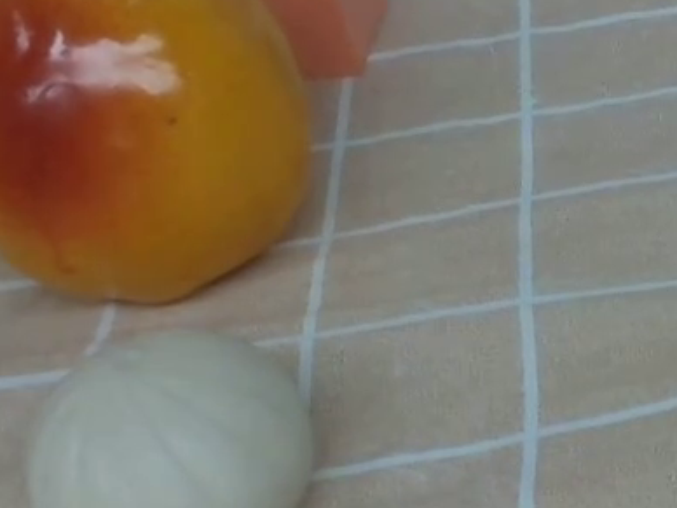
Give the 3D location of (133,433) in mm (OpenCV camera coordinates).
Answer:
(-36, 33, 298)

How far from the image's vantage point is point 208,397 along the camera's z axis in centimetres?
30.3

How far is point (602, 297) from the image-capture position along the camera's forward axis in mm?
339

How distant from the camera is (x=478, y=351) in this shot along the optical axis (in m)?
0.34

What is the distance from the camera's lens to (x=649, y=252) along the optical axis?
1.140 ft

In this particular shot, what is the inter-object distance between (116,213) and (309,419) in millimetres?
66

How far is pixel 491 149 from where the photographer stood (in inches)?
15.55

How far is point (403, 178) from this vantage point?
1.296ft

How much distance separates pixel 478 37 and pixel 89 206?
0.449 feet

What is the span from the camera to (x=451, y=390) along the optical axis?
0.33m

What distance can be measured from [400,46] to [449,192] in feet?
0.24

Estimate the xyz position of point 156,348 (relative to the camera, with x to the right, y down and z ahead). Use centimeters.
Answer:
(-3.4, 1.8, 31.6)

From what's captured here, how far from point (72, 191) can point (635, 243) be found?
0.12m

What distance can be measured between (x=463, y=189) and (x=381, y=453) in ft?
0.29

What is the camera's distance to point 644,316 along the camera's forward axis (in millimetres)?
331

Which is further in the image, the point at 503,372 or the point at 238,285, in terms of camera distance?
the point at 238,285

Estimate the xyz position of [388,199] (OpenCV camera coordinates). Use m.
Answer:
(0.012, -0.013, 0.390)

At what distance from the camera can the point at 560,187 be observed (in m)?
0.38

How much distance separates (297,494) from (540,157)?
121mm
